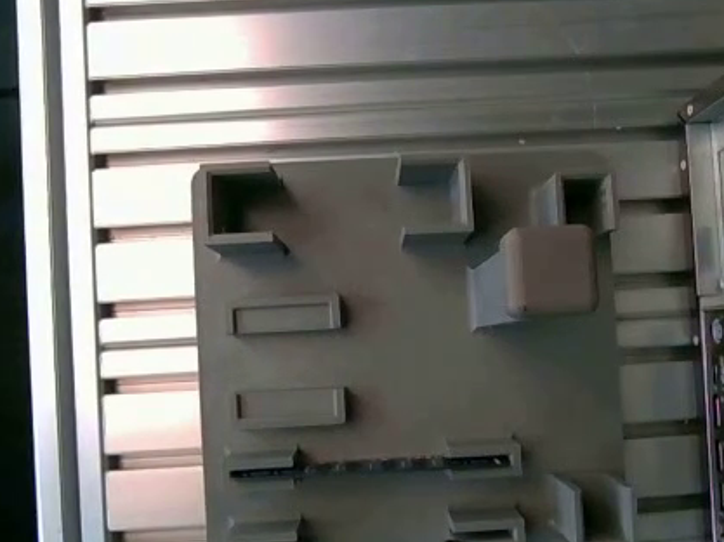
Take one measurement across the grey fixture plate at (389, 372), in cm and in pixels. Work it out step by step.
Actual size ≈ 21.7 cm
Edges: (199, 369), (617, 346)
Apparent size = √((617 − 199)² + (369 − 346)²) = 419 px
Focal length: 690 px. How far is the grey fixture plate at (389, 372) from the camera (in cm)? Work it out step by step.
Depth = focal length × actual size / apparent size = 690 × 21.7 / 419 = 35.7 cm
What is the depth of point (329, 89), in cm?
36.7
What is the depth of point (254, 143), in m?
0.365
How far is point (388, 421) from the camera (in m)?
0.354
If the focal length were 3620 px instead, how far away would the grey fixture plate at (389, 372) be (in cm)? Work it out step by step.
Depth = focal length × actual size / apparent size = 3620 × 21.7 / 419 = 187.5 cm
